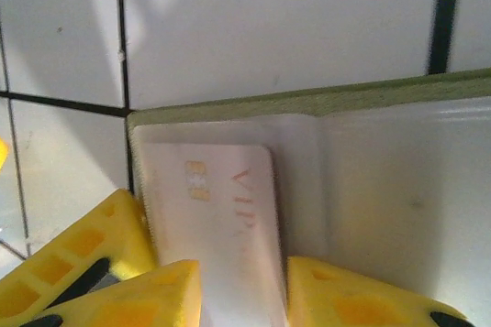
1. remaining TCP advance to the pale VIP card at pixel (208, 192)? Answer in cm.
Close to 2.3 cm.
